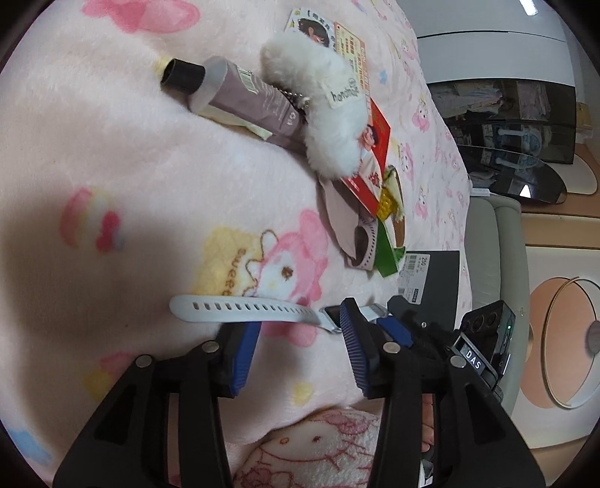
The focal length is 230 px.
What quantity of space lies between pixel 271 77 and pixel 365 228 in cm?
13.2

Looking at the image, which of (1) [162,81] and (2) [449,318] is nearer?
(1) [162,81]

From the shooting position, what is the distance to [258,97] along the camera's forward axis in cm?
9.3

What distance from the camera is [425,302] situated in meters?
0.310

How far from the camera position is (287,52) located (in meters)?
0.098

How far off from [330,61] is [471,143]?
7.127 ft

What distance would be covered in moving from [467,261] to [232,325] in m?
1.262

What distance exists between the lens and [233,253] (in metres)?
0.099

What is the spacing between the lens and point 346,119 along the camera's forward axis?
0.120m

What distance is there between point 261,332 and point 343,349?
8.3 centimetres

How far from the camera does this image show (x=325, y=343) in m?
0.145

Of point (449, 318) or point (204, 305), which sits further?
point (449, 318)

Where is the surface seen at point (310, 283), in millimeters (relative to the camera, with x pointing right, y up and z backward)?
(8, -23, -138)

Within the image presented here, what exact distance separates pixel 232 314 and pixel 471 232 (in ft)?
4.575

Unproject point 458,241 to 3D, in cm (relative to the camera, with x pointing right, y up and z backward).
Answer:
(61.5, 1.7, -72.4)

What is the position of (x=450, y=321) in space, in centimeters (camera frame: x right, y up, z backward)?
(22.3, -11.1, -26.9)

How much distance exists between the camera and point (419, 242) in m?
0.425

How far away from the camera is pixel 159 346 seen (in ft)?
0.230

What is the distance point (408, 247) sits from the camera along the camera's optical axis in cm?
37.3

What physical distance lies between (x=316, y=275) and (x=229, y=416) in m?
0.096

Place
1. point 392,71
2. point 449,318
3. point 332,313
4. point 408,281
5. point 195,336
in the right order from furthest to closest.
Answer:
point 408,281
point 449,318
point 392,71
point 332,313
point 195,336

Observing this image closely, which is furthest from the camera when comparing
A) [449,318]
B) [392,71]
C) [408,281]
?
[408,281]

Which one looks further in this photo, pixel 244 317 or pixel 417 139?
pixel 417 139
